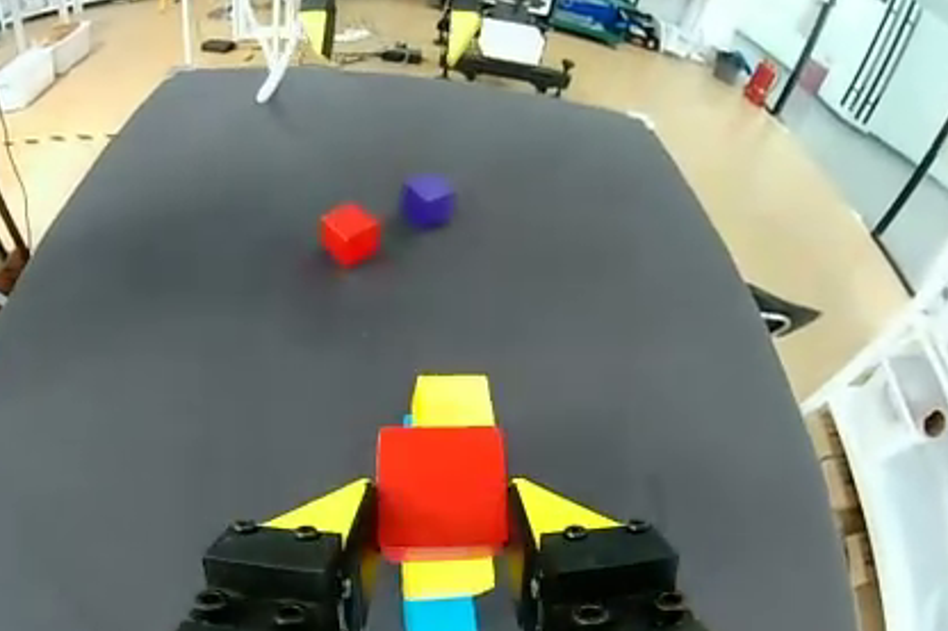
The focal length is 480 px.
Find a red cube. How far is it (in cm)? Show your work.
Position in the image: (349, 231)
Opposite edges: (328, 211), (370, 253)
Span in the image = sqrt((370 - 328)^2 + (253 - 211)^2) = 59 px
Physical span: about 4.4 cm
Distance = focal length * physical span / span in the image = 480 * 4.4 / 59 = 35.8 cm
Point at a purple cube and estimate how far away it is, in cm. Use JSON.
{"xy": [427, 201], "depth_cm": 37.3}
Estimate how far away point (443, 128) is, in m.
0.498
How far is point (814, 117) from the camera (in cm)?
302.3
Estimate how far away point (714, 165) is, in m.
2.240
